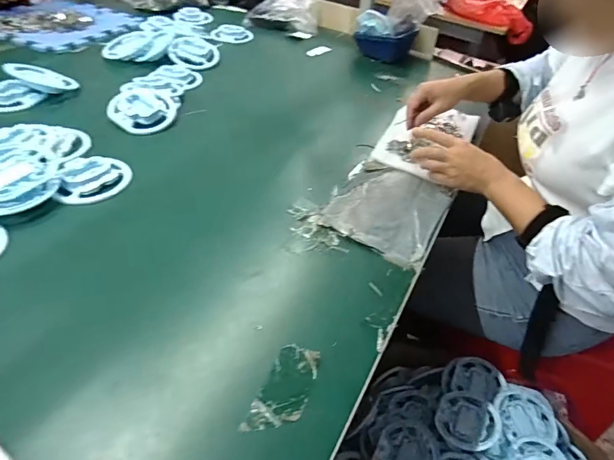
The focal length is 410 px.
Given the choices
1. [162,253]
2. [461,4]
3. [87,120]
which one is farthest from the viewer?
[461,4]

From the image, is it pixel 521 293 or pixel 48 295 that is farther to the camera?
pixel 521 293

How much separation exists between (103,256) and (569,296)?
22.89 inches

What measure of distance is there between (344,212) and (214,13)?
100.2cm

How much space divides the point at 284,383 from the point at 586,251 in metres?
0.382

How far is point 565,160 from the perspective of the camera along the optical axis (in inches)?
20.11

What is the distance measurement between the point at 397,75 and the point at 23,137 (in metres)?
0.781

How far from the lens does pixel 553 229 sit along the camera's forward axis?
49.4 centimetres

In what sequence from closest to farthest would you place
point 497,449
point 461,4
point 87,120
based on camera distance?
point 497,449 < point 87,120 < point 461,4

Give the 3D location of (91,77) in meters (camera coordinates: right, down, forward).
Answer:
(-0.435, -0.313, 0.878)

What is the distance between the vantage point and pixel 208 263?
54.6 centimetres

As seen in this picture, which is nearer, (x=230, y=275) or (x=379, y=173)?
(x=230, y=275)

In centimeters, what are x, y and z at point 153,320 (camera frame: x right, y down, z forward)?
(-17.9, 10.7, 51.0)

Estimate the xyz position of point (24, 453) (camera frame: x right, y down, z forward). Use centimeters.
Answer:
(-26.4, 21.1, 42.6)

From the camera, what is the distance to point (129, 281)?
1.678ft

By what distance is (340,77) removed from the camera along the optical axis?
3.269 ft

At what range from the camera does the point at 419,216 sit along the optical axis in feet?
1.949

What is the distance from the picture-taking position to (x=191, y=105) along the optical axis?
2.667ft

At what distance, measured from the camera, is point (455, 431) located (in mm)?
657

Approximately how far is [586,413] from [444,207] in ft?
1.813

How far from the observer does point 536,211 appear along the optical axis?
53.1 centimetres

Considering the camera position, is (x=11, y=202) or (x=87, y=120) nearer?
(x=11, y=202)

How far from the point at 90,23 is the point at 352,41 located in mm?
676
